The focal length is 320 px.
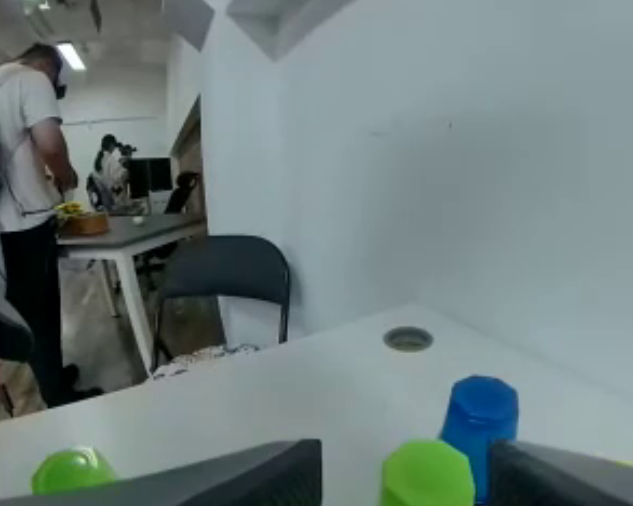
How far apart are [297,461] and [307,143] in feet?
2.75

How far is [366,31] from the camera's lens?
1.851 feet

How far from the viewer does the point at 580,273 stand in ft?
0.90

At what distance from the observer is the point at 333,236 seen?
785 mm

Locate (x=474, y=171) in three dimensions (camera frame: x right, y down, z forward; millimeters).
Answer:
(202, -111, 392)

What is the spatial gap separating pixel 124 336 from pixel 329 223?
7.303ft

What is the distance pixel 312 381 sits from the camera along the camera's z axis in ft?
1.14

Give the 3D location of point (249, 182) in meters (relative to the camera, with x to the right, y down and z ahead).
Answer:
(-0.219, -0.226, 1.080)

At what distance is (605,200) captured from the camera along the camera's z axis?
241mm

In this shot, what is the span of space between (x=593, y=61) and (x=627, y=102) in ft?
0.19

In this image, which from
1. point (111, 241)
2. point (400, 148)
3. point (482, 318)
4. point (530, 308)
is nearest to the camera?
point (530, 308)

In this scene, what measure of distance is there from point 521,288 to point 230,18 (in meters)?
1.11

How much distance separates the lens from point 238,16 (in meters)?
0.94

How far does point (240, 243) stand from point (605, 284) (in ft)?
3.10

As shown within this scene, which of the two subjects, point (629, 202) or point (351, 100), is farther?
point (351, 100)

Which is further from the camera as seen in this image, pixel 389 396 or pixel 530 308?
pixel 530 308

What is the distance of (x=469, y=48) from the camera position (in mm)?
367

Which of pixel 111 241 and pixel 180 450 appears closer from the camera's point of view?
pixel 180 450

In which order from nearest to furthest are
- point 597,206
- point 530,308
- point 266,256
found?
point 597,206, point 530,308, point 266,256

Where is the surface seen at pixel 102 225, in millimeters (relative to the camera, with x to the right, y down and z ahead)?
(-1130, -154, 1673)

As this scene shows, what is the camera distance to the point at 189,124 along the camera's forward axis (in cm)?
281.4

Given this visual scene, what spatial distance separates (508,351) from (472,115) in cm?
31.4

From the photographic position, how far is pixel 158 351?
1.05 meters
